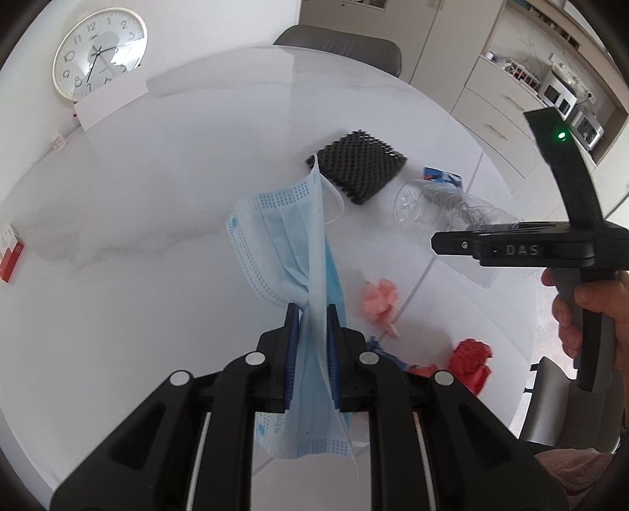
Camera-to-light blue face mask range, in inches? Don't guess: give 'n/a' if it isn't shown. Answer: 5.9
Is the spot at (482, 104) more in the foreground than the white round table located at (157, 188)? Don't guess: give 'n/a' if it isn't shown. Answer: no
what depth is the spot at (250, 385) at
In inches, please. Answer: 2.6
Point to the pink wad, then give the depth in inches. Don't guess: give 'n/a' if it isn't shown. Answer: (379, 295), 8.9 inches
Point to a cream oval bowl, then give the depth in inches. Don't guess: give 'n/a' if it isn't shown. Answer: n/a
